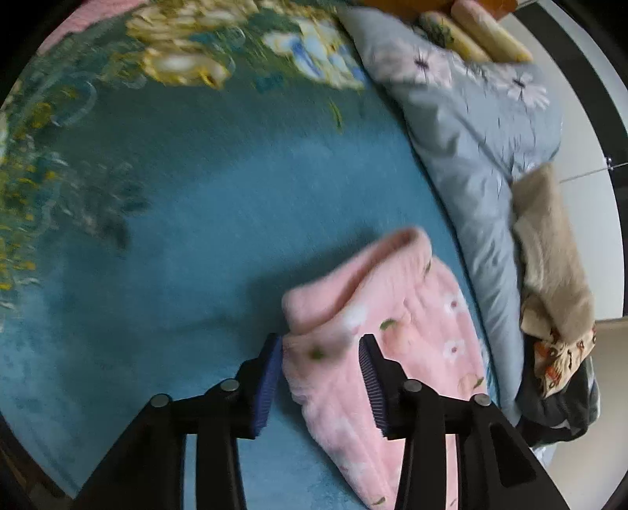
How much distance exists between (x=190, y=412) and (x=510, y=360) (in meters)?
0.453

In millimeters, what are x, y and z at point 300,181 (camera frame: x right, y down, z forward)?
(-15, -77, 203)

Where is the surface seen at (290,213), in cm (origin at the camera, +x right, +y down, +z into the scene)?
(-2.2, -4.5, 19.4)

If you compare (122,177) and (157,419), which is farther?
(122,177)

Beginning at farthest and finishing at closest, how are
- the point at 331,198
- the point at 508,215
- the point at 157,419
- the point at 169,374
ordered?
the point at 508,215
the point at 331,198
the point at 169,374
the point at 157,419

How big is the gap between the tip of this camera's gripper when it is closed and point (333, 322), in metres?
0.011

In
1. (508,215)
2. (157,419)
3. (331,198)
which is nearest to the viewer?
(157,419)

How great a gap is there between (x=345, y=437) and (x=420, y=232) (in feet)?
0.557

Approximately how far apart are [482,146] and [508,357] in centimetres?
35.5

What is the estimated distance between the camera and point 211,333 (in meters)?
0.152

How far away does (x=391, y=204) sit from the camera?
247 millimetres

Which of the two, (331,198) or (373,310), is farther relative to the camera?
(331,198)

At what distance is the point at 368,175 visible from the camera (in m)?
0.240

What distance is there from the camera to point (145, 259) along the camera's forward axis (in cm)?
14.0

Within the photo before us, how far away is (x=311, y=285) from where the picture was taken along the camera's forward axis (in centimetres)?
14.5

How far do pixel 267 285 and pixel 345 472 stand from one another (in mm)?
164

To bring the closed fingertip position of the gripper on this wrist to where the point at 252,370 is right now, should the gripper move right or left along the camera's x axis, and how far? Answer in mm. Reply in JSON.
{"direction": "left", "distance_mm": 25}

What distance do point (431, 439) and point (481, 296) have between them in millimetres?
320

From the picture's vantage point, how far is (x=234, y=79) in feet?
0.621

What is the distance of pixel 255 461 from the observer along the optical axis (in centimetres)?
13.8

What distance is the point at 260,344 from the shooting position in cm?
16.4

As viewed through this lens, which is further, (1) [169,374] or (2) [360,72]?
(2) [360,72]

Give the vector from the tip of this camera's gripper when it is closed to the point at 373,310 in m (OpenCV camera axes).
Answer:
(0.037, -0.007, 0.023)

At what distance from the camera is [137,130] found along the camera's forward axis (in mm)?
142

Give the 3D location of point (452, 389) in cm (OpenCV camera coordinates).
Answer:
(15.3, 13.6, 21.5)

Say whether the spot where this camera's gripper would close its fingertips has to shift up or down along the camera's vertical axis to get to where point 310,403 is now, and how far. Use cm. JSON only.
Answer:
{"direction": "down", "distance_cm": 4.6}

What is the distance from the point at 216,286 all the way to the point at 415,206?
0.234m
